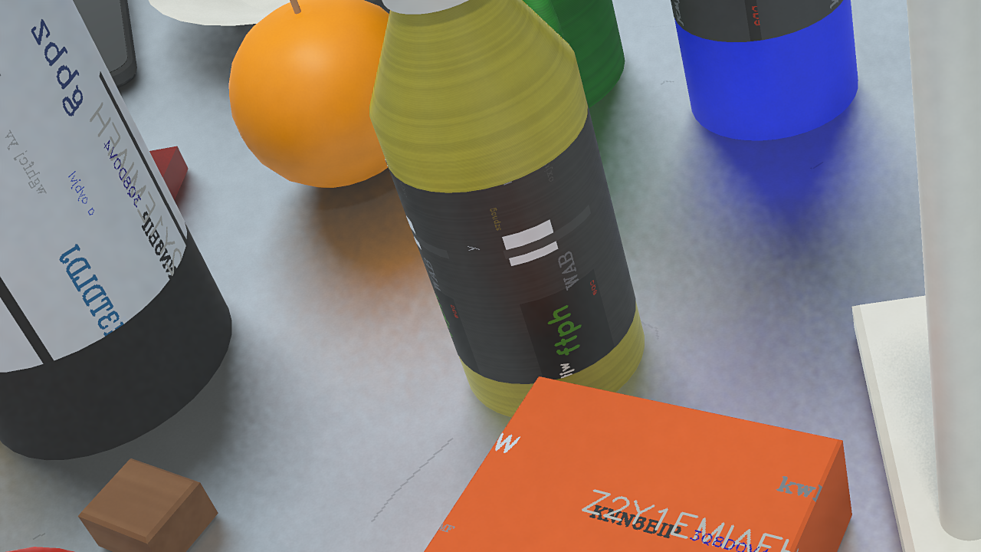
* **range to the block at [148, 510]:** 369 mm
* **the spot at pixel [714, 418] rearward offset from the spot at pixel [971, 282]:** 73 mm
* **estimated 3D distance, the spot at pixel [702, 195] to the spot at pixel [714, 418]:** 134 mm
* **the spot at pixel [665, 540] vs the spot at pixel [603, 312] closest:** the spot at pixel [665, 540]
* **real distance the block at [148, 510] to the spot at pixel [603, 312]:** 140 mm
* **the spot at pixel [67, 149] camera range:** 370 mm
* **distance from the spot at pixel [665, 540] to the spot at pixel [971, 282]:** 92 mm
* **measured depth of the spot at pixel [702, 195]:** 441 mm
